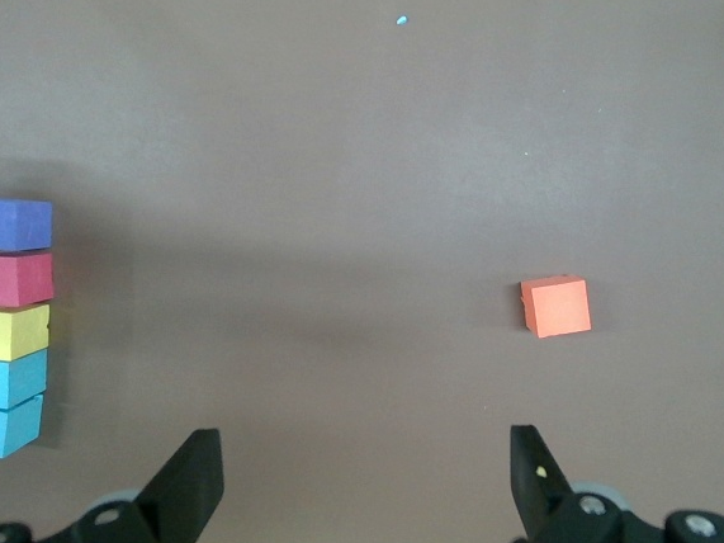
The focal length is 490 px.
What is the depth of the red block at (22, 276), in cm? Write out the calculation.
Physical span ~ 6.6 cm
Edges: (22, 253), (22, 306)
Span in pixels = 306 - 253 = 53 px
Depth = focal length * physical span / span in pixels = 490 * 6.6 / 53 = 61.0 cm
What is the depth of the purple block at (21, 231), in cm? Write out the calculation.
Physical span ~ 6.0 cm
Edges: (21, 201), (21, 250)
Span in pixels = 250 - 201 = 49 px
Depth = focal length * physical span / span in pixels = 490 * 6.0 / 49 = 60.0 cm
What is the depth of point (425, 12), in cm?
58.8
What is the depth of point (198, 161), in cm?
61.9
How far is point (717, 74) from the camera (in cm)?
58.1
